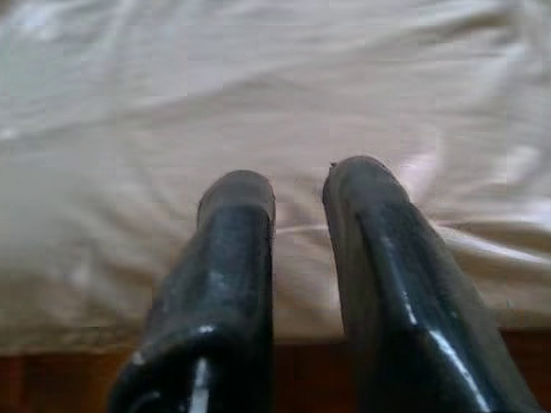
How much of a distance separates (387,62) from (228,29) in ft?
0.37

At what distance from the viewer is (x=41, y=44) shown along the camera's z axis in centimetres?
32.3

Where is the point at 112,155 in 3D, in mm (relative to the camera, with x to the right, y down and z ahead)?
(-109, -34, 300)

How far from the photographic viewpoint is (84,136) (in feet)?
1.00

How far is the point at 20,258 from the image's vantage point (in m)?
0.30

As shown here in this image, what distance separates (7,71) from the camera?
0.32 meters

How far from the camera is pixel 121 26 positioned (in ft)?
1.05

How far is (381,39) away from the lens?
0.29m

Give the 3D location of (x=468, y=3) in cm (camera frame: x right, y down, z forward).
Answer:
(13.1, -13.8, 29.4)

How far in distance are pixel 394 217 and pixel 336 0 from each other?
0.28 meters

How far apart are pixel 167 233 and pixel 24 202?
102 millimetres

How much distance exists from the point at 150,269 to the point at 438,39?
24.7cm

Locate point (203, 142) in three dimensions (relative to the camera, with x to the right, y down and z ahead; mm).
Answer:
(-47, -42, 295)

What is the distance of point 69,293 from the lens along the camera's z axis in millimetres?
305

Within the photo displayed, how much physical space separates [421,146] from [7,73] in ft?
0.96

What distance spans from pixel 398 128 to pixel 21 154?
0.838 ft

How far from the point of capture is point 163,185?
11.52 inches

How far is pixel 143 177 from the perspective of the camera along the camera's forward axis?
0.29m
